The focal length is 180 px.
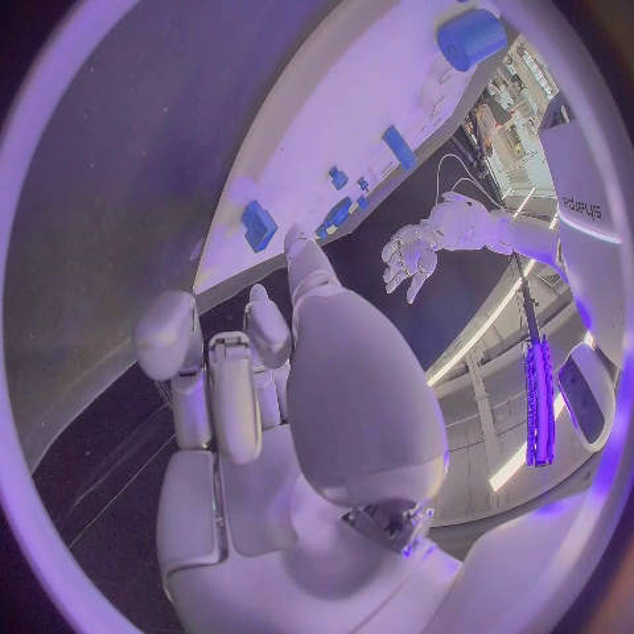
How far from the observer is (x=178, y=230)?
0.279 ft

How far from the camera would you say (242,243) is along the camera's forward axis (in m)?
0.158

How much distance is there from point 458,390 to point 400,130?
335.5 centimetres

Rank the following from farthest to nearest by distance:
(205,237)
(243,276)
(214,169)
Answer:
1. (243,276)
2. (205,237)
3. (214,169)

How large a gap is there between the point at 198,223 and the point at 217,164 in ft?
0.119

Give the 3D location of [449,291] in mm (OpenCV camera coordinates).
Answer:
(1075, -160, 1131)

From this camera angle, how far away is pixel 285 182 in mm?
104

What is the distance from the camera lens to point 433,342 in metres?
1.282

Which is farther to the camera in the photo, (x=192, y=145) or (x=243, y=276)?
(x=243, y=276)

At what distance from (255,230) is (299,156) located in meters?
0.049

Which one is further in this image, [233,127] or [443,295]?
[443,295]

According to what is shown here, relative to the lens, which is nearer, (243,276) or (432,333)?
(243,276)

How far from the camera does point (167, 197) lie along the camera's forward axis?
0.204 feet

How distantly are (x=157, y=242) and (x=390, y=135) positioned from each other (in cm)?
19.7

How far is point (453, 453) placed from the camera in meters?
1.832

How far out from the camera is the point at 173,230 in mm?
81

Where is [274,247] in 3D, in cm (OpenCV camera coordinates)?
(-5.0, -7.5, 23.2)

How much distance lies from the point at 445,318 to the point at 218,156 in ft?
5.273

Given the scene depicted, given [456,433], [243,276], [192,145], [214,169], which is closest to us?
[192,145]

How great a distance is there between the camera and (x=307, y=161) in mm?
98

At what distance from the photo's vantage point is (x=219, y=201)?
3.73 inches

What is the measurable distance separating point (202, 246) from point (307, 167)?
0.089 metres

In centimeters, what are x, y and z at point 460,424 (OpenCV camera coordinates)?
(232.9, 134.8, 200.4)
